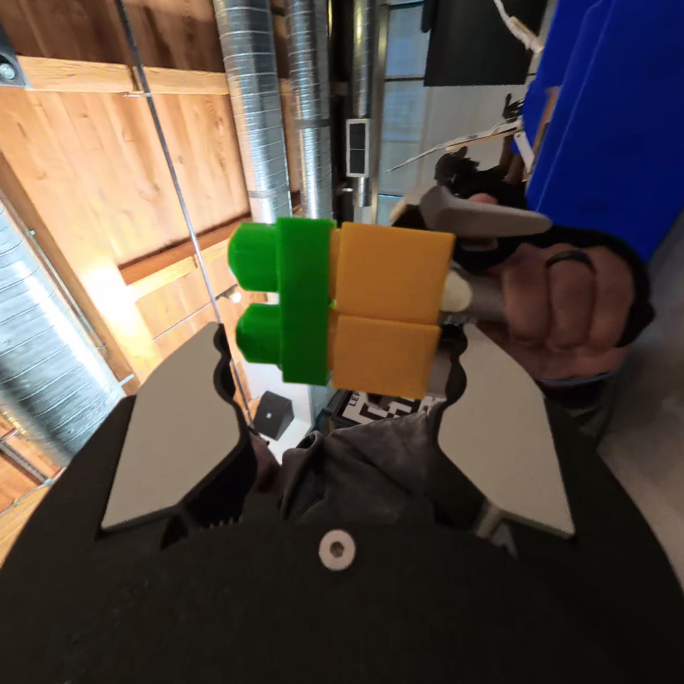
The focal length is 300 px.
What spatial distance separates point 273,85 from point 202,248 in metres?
1.508

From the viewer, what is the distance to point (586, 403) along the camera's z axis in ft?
0.900

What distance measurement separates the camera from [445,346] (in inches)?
6.70

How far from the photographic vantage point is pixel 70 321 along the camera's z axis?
1.508 m

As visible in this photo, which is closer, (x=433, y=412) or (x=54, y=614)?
(x=54, y=614)

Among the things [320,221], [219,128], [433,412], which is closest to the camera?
[320,221]

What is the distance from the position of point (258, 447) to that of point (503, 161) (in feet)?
8.372

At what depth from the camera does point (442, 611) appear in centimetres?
4.3

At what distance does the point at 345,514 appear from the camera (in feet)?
1.357

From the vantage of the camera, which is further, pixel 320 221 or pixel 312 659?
pixel 320 221

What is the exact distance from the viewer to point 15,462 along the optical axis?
2225mm

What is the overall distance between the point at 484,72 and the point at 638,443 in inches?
155.41

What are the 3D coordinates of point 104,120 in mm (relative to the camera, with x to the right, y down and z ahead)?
(-1649, -1545, 2100)

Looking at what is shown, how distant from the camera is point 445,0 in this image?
9.021 feet

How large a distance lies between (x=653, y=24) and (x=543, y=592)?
1.108ft

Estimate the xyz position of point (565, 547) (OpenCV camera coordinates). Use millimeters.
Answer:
(40, 37, 54)

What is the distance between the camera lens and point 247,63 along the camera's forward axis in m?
2.307

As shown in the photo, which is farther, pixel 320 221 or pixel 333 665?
pixel 320 221

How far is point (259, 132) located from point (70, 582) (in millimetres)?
3185

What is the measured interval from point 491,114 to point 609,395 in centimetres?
505.4

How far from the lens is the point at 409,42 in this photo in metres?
4.001

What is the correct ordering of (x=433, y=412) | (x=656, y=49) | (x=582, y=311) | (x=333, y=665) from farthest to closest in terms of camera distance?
(x=433, y=412), (x=656, y=49), (x=582, y=311), (x=333, y=665)

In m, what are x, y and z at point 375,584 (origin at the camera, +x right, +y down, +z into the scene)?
(0.005, 0.037, 0.045)
